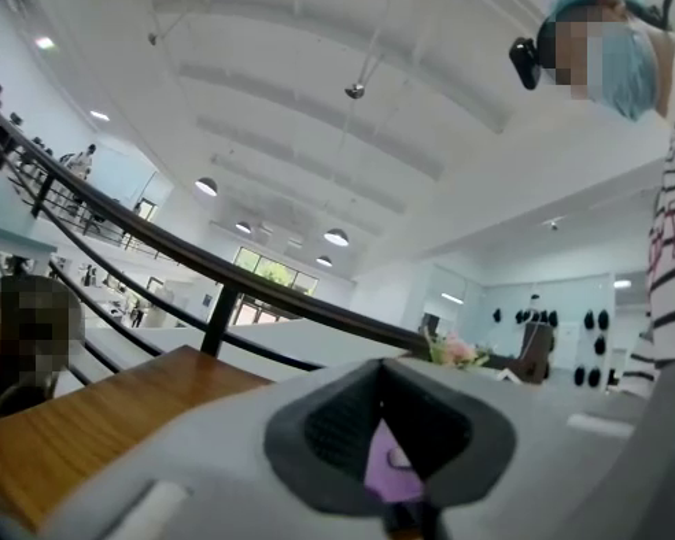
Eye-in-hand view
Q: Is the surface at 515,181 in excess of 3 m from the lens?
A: No.
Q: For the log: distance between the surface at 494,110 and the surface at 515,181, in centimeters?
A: Roughly 128.3 cm.
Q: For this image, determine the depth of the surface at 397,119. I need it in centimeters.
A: Roughly 285.9 cm.
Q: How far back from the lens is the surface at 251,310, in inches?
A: Roughly 250.3 in.
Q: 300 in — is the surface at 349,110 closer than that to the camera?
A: Yes.
